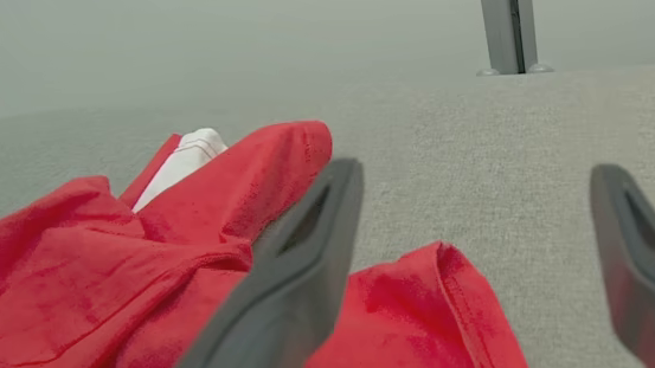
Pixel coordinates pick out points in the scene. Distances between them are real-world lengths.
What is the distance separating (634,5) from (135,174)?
558mm

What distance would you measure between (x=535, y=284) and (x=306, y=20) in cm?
63.9

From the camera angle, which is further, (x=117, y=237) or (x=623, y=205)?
(x=117, y=237)

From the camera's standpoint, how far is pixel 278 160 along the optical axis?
331mm

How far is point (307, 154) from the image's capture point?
1.124 feet

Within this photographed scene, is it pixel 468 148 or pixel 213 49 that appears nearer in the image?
pixel 468 148

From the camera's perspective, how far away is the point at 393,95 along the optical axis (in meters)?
0.451

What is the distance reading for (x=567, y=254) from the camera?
24.6 cm

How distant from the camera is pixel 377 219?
0.312 metres

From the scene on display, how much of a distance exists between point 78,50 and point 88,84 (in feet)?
0.198

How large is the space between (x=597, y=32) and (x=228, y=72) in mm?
535

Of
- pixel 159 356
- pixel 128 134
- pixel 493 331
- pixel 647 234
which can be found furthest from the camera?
pixel 128 134

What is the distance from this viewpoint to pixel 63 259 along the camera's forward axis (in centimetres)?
29.0

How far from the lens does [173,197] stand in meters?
0.347

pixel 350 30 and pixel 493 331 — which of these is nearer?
pixel 493 331

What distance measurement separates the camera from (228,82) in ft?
3.010

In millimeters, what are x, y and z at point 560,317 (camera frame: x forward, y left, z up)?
(220, -91, -54)

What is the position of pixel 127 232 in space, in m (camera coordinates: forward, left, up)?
(0.307, 0.091, -0.022)

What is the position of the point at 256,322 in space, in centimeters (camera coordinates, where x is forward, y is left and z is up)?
(7.7, 0.8, -1.7)

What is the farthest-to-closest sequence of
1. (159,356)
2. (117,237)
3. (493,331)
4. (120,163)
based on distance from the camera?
1. (120,163)
2. (117,237)
3. (159,356)
4. (493,331)

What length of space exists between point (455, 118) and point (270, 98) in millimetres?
195

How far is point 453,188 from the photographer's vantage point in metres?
0.314

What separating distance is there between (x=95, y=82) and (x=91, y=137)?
523 millimetres
